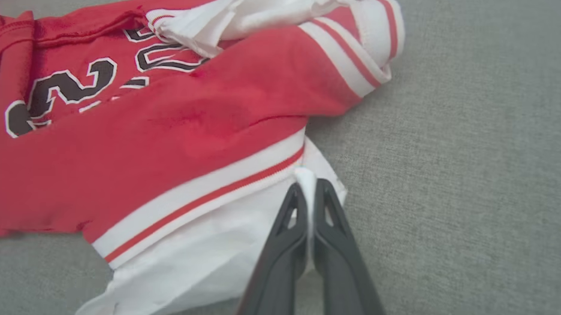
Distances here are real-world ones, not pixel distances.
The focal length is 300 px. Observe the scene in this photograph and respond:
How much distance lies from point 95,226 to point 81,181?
2.6 centimetres

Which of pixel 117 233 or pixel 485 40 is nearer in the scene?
pixel 117 233

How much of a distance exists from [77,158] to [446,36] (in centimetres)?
22.0

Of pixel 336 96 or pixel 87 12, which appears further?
pixel 87 12

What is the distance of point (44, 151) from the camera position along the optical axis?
0.537 feet

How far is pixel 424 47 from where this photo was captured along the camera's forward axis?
17.4 cm

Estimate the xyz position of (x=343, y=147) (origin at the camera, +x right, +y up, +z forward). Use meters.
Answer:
(0.033, 0.005, 0.154)

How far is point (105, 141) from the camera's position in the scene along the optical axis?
0.502ft

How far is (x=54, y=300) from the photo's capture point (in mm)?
163

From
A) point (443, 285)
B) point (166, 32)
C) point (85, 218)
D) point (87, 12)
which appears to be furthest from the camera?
point (87, 12)

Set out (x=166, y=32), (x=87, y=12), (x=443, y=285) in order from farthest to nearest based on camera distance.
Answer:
(x=87, y=12) → (x=166, y=32) → (x=443, y=285)

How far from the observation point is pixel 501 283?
114mm

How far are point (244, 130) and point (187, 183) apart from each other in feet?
0.105

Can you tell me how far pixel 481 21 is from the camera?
6.94 inches

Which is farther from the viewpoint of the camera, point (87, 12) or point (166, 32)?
point (87, 12)

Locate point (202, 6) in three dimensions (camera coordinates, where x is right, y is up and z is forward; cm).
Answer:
(-5.2, 10.1, 19.8)

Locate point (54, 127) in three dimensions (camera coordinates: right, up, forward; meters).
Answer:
(-0.120, 0.016, 0.165)

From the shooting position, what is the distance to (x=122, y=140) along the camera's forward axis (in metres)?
0.149

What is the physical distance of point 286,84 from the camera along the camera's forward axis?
131mm

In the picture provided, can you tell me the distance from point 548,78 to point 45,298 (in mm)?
292

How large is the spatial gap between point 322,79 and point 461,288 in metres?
0.104

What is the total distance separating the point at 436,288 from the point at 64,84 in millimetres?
268

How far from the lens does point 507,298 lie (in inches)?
4.38
